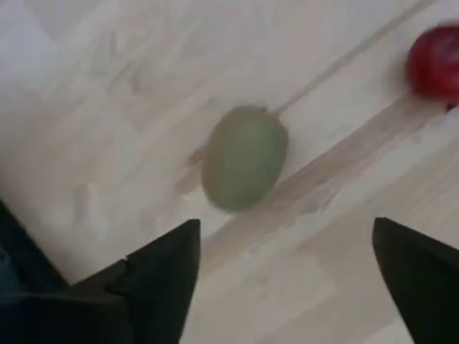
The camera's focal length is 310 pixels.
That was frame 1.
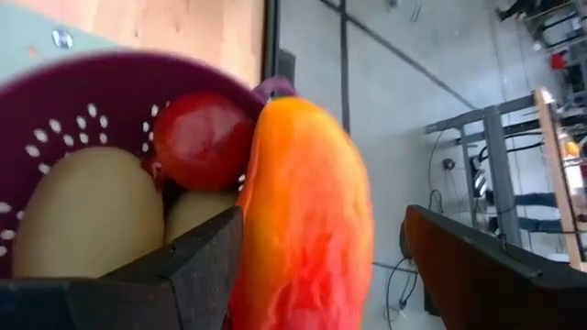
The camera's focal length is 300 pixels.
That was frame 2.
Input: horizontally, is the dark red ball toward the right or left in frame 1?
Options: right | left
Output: right
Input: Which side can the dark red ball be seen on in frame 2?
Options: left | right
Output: left
